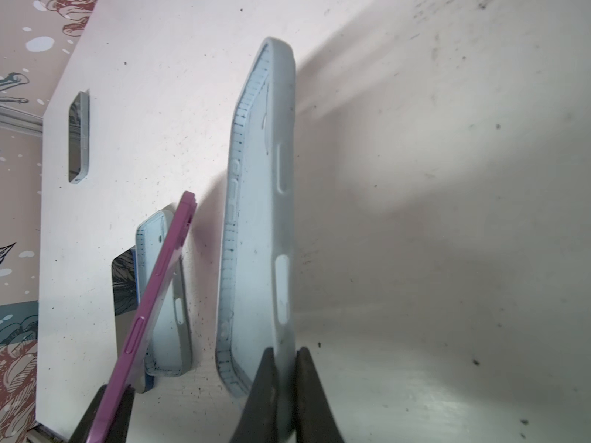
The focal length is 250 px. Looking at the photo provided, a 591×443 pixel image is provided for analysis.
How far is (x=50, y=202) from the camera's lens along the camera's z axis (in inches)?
21.99

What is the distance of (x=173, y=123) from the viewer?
268mm

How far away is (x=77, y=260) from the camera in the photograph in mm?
424

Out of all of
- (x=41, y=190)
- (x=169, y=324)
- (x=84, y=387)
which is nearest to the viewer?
(x=169, y=324)

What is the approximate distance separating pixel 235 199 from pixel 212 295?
0.318ft

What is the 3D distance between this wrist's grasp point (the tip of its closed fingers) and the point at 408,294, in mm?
73

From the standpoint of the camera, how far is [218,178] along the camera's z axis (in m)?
0.22

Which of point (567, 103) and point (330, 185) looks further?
point (330, 185)

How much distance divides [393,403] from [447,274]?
0.07 metres

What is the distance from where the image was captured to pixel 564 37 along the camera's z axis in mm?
103

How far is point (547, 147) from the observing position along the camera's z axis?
0.10 m

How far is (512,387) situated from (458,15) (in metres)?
0.16

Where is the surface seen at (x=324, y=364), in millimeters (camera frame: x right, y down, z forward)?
(17, 82, 154)

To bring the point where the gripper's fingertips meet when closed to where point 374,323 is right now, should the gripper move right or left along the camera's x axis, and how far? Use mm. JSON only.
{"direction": "right", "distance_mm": 48}

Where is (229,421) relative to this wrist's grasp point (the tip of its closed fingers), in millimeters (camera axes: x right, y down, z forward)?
(-48, 99, 102)

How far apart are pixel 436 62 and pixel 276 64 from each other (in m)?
0.09

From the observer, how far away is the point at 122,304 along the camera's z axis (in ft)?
0.97

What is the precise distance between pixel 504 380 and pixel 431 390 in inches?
1.16

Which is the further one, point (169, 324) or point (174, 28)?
point (174, 28)

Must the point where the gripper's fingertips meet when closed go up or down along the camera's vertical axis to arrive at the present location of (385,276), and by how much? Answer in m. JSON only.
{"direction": "up", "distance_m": 0.021}

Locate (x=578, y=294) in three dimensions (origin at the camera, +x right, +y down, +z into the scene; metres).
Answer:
(0.107, 0.026, 0.098)

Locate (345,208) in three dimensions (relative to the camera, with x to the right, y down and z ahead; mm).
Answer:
(30, -8, 152)

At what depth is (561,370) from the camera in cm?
10.0

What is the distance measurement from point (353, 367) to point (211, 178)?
0.18m

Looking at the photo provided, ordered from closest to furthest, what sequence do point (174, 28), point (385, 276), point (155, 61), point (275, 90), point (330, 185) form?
point (275, 90) < point (385, 276) < point (330, 185) < point (174, 28) < point (155, 61)

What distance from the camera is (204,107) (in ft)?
0.78
